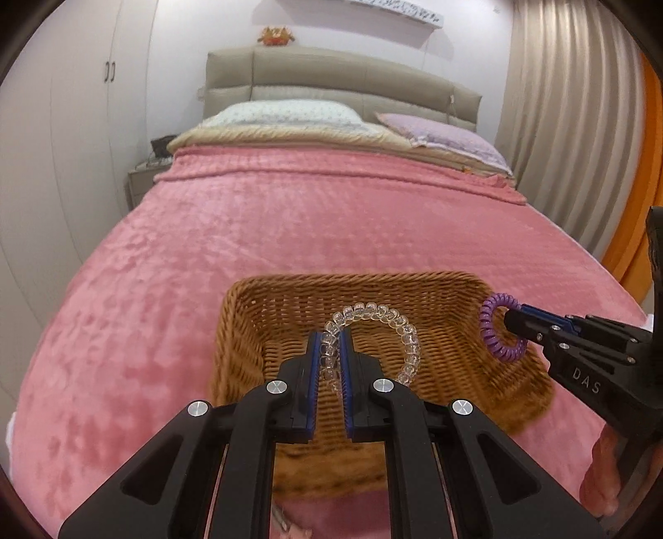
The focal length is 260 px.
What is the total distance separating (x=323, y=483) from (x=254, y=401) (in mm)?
101

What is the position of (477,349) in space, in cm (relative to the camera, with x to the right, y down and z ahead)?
(16.8, 8.7, 25.1)

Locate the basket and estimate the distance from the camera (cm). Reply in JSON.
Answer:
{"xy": [414, 286], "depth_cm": 26.6}

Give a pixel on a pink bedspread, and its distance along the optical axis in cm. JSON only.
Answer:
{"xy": [290, 224], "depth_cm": 45.9}

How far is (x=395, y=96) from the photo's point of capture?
1295mm

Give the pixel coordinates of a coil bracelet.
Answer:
[373, 328]

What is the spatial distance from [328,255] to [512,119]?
2306 millimetres

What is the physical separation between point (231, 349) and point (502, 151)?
2495 mm

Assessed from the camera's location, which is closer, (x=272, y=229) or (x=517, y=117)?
(x=272, y=229)

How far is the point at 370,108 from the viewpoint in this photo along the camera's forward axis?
1283 mm

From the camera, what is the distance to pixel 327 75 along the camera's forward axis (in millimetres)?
1158

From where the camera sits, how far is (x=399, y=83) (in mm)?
1242

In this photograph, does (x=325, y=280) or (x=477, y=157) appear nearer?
(x=325, y=280)

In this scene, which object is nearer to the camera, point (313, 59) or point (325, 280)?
point (325, 280)

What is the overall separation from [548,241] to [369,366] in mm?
942

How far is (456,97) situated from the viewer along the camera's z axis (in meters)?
1.322

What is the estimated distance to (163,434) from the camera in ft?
0.177

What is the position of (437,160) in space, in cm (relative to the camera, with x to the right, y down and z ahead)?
(48.5, -52.3, 102.0)

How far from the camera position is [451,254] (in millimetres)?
446

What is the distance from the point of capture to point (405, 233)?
19.15 inches
